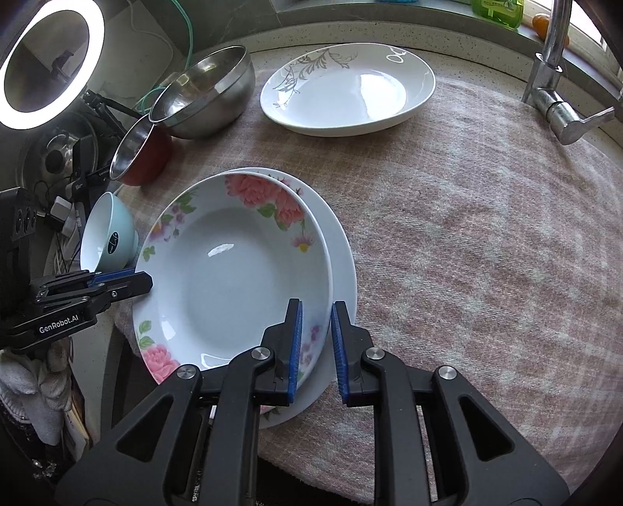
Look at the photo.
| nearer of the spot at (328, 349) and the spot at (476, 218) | spot at (328, 349) |
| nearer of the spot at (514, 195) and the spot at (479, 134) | spot at (514, 195) |
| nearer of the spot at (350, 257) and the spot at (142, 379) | spot at (350, 257) |
